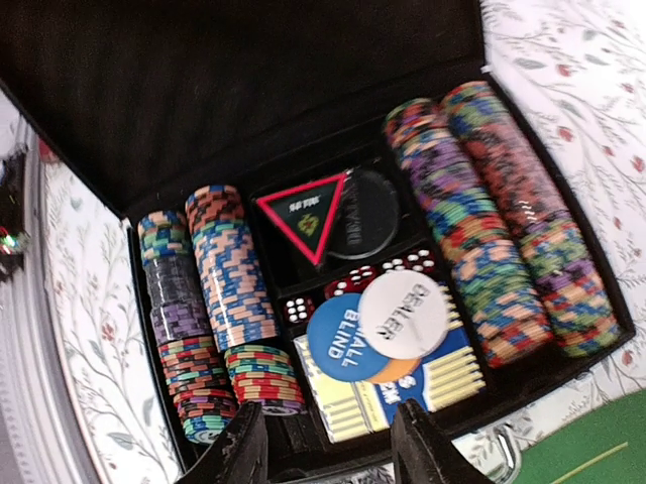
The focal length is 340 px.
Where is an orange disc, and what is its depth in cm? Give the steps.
Pixel: (398, 368)
Edge pixels: (369, 381), (418, 358)
Span in the image = sqrt((418 - 369)^2 + (381 - 358)^2) = 54 px
Real span ≈ 2.9 cm
Depth = focal length * real span / span in the image = 340 * 2.9 / 54 = 18.3 cm
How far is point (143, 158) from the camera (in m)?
0.208
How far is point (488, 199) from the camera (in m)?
0.179
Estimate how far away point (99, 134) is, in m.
0.181
